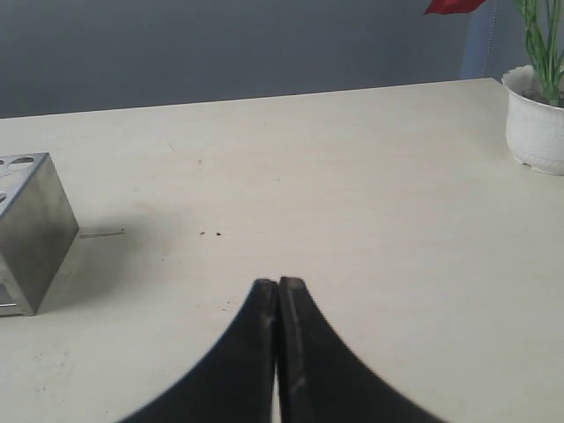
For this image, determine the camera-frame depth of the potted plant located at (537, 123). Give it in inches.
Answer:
The range from the camera to the potted plant located at (537, 123) is 17.8in.
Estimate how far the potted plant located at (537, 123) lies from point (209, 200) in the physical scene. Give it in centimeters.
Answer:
As the crow flies, point (209, 200) to the potted plant located at (537, 123) is 34.8cm.
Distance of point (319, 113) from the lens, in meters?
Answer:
Point (319, 113) lies at roughly 0.605m from the camera.
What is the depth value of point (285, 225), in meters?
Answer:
The range from the camera to point (285, 225) is 0.414m.
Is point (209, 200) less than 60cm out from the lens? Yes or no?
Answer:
Yes.
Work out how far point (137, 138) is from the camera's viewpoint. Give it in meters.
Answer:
The range from the camera to point (137, 138) is 0.573m.
